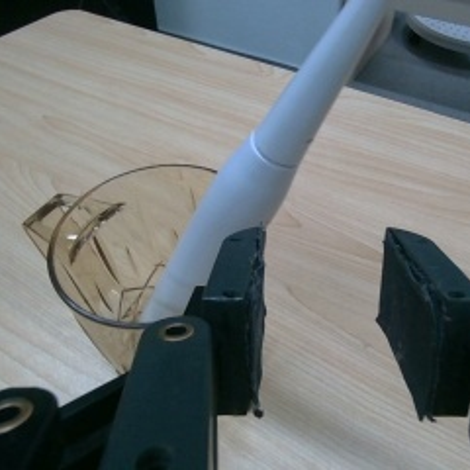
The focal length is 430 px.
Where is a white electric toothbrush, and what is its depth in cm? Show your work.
Pixel: (243, 198)
Opposite edges: (242, 147), (291, 178)
Size in pixels = sqrt((291 - 242)^2 + (178 - 147)^2) = 58 px
Actual size: about 1.8 cm
Depth = focal length * actual size / size in pixels = 430 * 1.8 / 58 = 13.3 cm
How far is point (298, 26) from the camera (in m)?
1.40
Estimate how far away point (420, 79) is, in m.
1.64
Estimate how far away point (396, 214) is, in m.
0.31
